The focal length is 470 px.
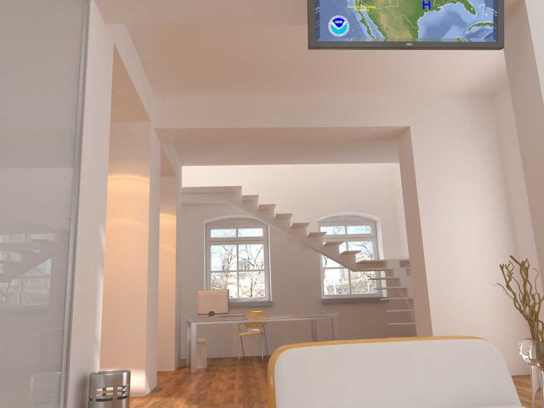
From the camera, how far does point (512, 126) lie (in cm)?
561

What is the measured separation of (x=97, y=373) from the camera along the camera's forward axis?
305 cm

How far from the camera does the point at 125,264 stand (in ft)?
16.7

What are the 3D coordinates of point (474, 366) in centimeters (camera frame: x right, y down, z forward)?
(76, 61, 178)

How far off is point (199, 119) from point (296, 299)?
4.73 meters

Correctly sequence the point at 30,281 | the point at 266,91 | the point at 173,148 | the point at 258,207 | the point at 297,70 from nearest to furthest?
the point at 30,281, the point at 297,70, the point at 266,91, the point at 173,148, the point at 258,207

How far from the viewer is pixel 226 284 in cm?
1125

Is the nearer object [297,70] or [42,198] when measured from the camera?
[42,198]

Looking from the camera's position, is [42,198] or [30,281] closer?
[30,281]

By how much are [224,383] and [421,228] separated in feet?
9.65

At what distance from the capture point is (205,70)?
5154mm

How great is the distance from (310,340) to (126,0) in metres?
7.21

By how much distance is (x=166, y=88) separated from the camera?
5.54 metres

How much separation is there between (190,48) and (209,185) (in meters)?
5.06

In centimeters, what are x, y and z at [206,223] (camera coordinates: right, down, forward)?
(-135, 40, 974)

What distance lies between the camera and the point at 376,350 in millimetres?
1764

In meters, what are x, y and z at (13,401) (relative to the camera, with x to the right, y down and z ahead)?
(-1.15, 0.87, 2.08)

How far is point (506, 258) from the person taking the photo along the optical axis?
558cm

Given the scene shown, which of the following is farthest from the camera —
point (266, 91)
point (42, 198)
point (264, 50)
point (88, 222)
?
point (266, 91)

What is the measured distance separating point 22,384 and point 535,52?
382cm

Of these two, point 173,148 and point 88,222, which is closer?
point 88,222

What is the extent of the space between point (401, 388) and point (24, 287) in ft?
5.68

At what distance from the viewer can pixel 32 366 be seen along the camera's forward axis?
7.48 ft
